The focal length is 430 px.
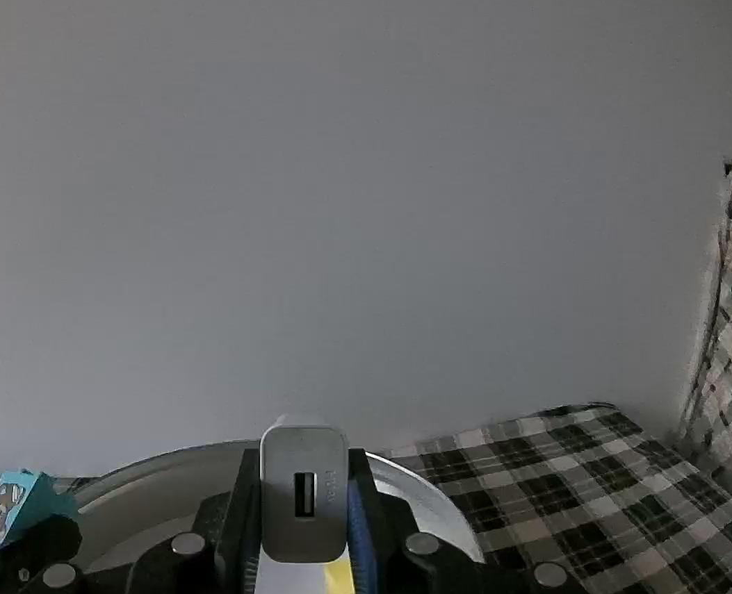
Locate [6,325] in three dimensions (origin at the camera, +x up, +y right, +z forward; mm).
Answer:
(-16, -342, 305)

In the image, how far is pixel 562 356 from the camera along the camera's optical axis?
1.351 ft

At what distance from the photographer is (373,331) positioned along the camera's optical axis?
0.369m

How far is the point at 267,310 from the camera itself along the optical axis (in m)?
0.350

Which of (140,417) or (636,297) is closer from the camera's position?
(140,417)

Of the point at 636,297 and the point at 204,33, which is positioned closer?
the point at 204,33

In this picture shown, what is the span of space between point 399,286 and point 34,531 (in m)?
0.316

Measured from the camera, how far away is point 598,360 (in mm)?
423

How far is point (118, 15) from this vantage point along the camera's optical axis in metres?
0.272

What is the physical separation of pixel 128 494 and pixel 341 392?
0.659 ft

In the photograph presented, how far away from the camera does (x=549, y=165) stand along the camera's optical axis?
37.1 cm

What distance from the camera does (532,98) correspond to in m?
0.356

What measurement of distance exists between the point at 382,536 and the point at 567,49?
46.2cm

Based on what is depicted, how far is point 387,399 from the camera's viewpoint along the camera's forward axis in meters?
0.383

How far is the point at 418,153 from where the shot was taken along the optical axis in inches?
13.73

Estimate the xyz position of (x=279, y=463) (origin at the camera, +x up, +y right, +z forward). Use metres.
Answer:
(-0.042, -0.021, 0.100)

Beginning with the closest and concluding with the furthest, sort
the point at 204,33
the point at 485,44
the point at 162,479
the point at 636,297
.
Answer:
the point at 162,479 → the point at 204,33 → the point at 485,44 → the point at 636,297

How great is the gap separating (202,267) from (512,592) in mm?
325

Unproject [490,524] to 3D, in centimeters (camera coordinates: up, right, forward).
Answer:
(-16.2, 9.8, 27.5)

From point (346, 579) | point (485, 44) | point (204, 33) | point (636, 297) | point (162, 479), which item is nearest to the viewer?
point (346, 579)

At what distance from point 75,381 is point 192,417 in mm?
121

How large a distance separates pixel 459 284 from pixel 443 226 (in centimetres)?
5.3

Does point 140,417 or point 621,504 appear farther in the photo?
point 140,417
